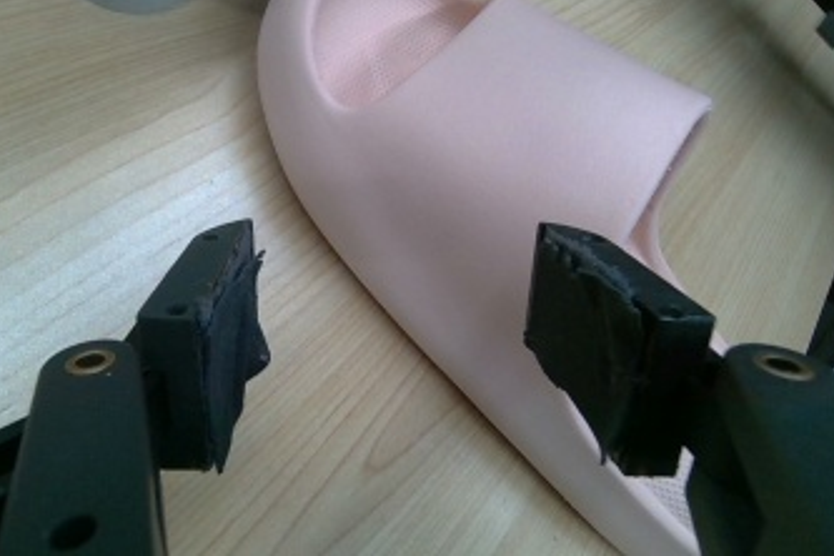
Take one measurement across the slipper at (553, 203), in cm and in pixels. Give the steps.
Physical span: about 10.6 cm
Edge pixels: (414, 338), (678, 84)
Apparent span = sqrt((678 - 414)^2 + (338 - 84)^2) = 366 px
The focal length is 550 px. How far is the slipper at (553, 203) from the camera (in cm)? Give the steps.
Depth = focal length * physical span / apparent span = 550 * 10.6 / 366 = 15.9 cm
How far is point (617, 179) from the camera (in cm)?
14.0
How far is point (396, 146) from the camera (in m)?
0.155
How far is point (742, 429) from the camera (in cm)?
6.1
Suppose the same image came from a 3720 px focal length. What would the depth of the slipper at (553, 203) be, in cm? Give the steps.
Depth = focal length * physical span / apparent span = 3720 * 10.6 / 366 = 107.7 cm
